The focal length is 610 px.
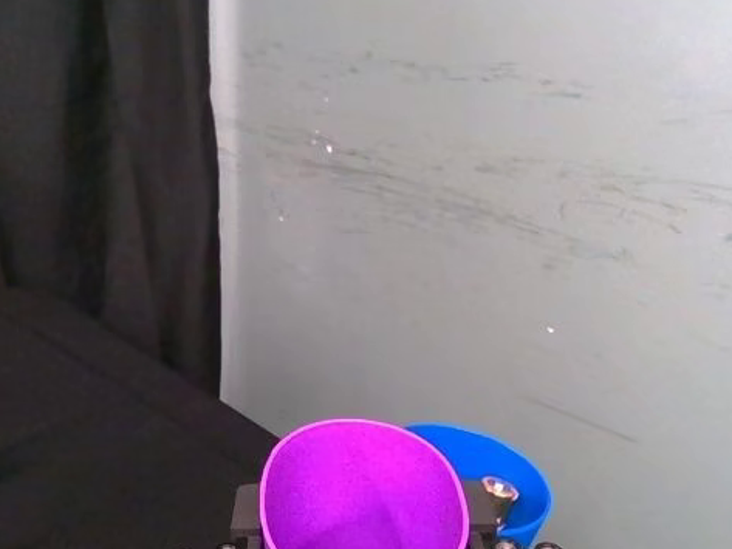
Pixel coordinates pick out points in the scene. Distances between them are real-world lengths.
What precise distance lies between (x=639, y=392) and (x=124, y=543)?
49.5cm

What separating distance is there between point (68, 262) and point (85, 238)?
0.130 feet

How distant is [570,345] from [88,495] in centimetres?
48.5

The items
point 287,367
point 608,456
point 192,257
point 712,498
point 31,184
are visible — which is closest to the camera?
point 712,498

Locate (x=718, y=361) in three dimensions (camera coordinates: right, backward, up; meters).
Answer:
(0.316, -0.569, -0.079)

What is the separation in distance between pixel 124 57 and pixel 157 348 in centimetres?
42.2

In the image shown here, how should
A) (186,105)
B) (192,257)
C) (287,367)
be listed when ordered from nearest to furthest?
(186,105) < (192,257) < (287,367)

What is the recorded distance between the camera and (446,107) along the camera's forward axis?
67.3cm

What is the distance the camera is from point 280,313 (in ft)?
3.07

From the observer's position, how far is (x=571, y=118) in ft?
1.95

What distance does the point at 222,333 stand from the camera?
1.04 m

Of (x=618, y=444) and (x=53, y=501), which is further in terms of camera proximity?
(x=618, y=444)

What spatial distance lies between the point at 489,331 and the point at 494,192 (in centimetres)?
16.0

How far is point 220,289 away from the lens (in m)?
0.94

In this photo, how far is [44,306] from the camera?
722mm

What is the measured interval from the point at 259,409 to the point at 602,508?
578 millimetres

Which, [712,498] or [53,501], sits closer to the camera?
[53,501]

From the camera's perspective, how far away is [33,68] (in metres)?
0.70

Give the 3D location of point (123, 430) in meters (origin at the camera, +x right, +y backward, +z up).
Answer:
(-0.214, -0.514, -0.138)

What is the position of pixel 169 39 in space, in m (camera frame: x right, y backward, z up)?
(-0.255, -0.785, 0.305)

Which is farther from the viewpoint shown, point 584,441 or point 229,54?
point 229,54

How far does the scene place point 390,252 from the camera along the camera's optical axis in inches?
30.34

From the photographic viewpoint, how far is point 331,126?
2.551ft
